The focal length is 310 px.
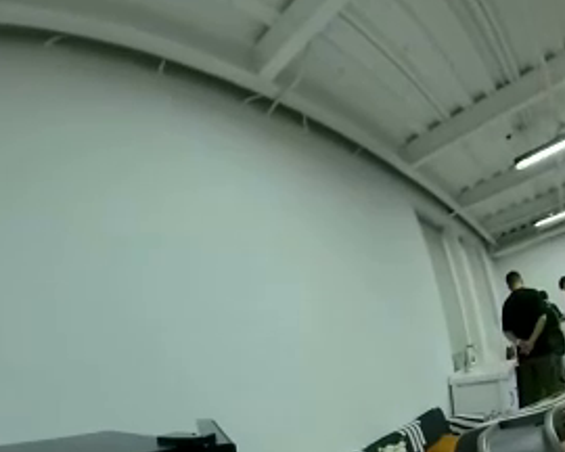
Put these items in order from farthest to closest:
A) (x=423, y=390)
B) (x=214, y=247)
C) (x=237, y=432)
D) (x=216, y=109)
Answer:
(x=423, y=390), (x=216, y=109), (x=214, y=247), (x=237, y=432)

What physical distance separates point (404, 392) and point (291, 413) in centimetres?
112.9

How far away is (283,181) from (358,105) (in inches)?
45.02

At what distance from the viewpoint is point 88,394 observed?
0.73 meters

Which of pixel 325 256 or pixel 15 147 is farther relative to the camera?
pixel 325 256

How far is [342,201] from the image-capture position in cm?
240.6

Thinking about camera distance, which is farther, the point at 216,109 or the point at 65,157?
the point at 216,109

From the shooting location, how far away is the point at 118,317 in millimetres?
921

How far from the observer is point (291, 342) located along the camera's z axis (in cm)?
145.6

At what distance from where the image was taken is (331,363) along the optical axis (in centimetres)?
160.3

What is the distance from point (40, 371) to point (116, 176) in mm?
835

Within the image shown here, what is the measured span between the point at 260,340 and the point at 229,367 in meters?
0.22

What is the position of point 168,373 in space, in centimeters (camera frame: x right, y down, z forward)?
(-36.4, 49.8, 95.6)

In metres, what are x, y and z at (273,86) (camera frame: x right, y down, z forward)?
(-0.018, -0.858, 2.081)

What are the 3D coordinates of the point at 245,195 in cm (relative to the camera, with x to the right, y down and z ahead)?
(-18.0, -15.6, 169.6)

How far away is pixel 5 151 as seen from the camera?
0.91 metres

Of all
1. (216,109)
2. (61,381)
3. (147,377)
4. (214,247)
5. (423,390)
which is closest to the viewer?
(61,381)

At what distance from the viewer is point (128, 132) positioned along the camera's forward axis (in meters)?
1.37

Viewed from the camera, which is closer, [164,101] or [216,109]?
[164,101]

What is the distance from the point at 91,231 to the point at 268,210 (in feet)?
3.18

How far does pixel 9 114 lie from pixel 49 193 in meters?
0.44

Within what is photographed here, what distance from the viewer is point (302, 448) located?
1238mm

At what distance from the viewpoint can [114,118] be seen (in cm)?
136.1
